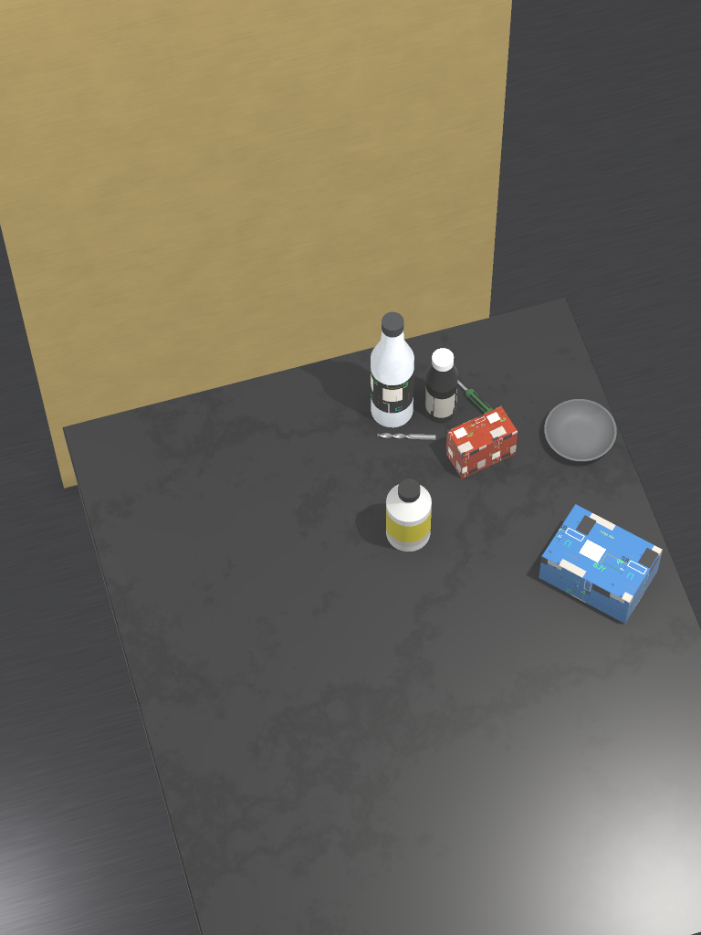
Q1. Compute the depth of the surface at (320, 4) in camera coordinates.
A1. 10.7 feet.

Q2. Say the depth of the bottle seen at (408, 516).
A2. 10.5 feet.

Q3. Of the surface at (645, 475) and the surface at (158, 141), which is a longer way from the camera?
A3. The surface at (645, 475).

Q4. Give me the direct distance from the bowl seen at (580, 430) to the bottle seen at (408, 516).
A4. 1.1 feet.

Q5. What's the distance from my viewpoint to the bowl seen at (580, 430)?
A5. 11.0 feet.

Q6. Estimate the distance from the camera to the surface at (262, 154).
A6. 11.6 feet.

